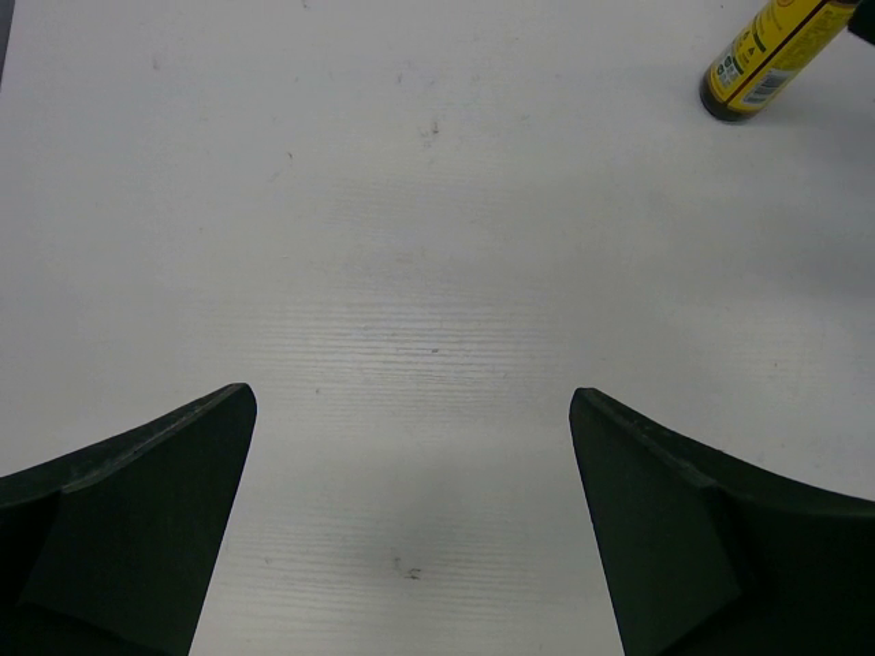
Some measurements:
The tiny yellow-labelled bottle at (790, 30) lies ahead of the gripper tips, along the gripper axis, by 22.1 cm.
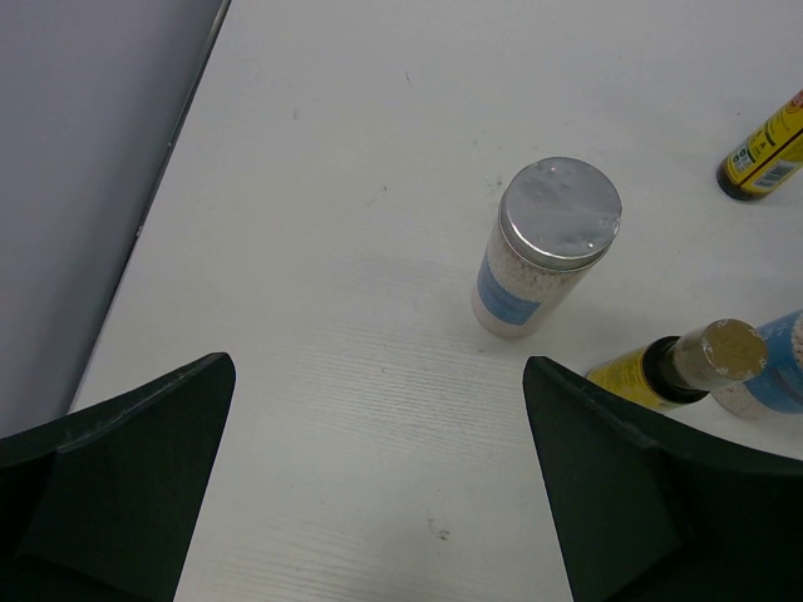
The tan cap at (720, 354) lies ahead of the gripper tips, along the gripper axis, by 3.5 cm.
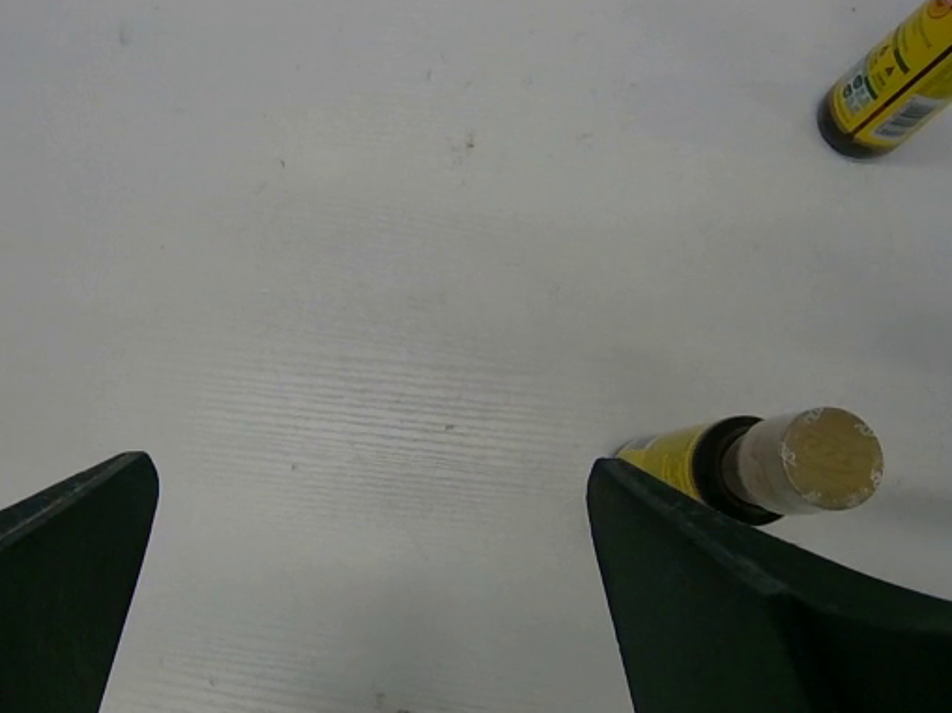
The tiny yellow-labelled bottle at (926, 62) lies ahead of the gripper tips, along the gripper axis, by 21.7 cm.
